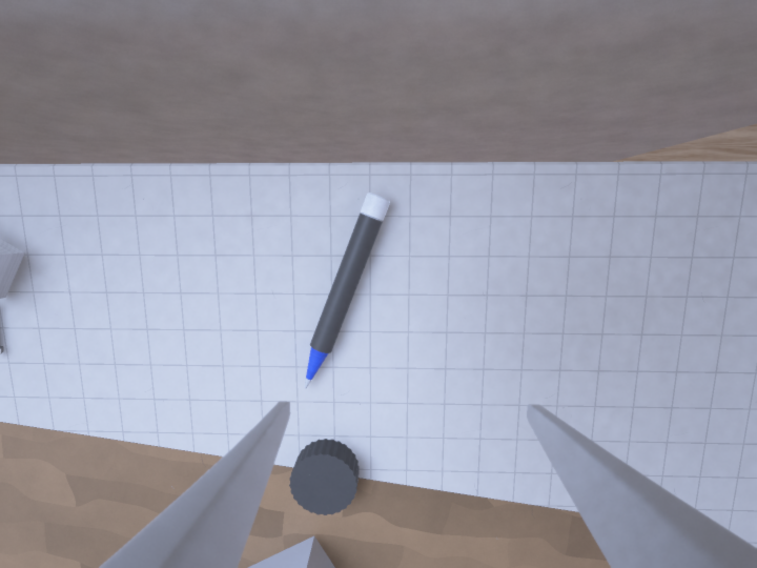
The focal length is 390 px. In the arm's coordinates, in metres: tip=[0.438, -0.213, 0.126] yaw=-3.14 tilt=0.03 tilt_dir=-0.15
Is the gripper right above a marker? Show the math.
Marker: at (346, 281)
Going straight down, the gripper lands at: (398, 300)
Gap right in the image ≈ -0.036 m
Gap up in the image ≈ 0.016 m
Image right, in the arm's axes = (cos(yaw), sin(yaw)) = (cos(-3.14), sin(-3.14)) = (-1.000, -0.002)
Image up, in the arm's axes = (-sin(yaw), cos(yaw)) = (0.002, -1.000)
Move = gap right × image right + gap up × image up = -0.036 × (-1.000, -0.002) + 0.016 × (0.002, -1.000) = (0.036, -0.016) m
Target = tip + move = (0.438, -0.213) + (0.036, -0.016) = (0.474, -0.229) m
Length of the move = √(0.036² + (-0.016)²) = 0.039 m
Lined up (within 0.02 m)? 0.039 ≥ 0.02, so no
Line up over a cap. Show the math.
Cap: at (325, 477)
Going straight down, the gripper lands at: (398, 300)
Gap right in the image ≈ -0.051 m
Gap up in the image ≈ -0.129 m
Image right, in the arm's axes = (cos(yaw), sin(yaw)) = (cos(-3.14), sin(-3.14)) = (-1.000, -0.002)
Image up, in the arm's axes = (-sin(yaw), cos(yaw)) = (0.002, -1.000)
Move = gap right × image right + gap up × image up = -0.051 × (-1.000, -0.002) + (-0.129) × (0.002, -1.000) = (0.051, 0.129) m
Target = tip + move = (0.438, -0.213) + (0.051, 0.129) = (0.489, -0.084) m
Length of the move = √(0.051² + 0.129²) = 0.139 m
Lined up already (within 0.02 m)? 0.139 ≥ 0.02, so no
